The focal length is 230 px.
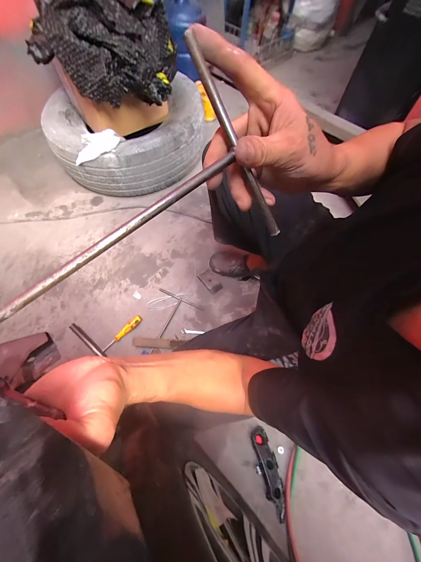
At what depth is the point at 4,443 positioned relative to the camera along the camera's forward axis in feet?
0.37

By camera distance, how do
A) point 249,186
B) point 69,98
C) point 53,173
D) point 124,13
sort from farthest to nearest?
1. point 53,173
2. point 69,98
3. point 124,13
4. point 249,186

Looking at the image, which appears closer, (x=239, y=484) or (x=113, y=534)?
(x=113, y=534)

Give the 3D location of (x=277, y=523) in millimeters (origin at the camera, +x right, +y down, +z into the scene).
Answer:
(166, 603, 584)

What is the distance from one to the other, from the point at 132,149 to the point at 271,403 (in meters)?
1.00

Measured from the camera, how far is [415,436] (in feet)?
0.62

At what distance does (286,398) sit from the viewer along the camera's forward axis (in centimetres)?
29.6

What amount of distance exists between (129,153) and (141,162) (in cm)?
5.2

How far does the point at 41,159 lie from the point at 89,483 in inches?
62.00

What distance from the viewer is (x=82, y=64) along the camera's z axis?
2.418ft

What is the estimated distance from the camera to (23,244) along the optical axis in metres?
0.94

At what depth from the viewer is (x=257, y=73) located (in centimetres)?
19.5

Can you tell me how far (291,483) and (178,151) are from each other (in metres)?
1.21

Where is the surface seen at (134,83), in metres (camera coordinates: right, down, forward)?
(-0.246, -0.638, 0.759)

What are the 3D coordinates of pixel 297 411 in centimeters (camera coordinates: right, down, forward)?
(10.4, 15.6, 28.0)

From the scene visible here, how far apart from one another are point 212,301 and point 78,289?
20.09 inches

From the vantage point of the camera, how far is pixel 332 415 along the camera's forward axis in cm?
24.2

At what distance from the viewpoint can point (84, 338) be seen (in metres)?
0.77

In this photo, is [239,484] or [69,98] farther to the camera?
[69,98]

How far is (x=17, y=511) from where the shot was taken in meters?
0.09

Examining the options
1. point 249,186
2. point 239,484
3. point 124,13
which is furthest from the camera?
point 124,13

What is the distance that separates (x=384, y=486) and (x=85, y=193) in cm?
131.6

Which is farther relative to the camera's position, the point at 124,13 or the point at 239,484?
the point at 124,13
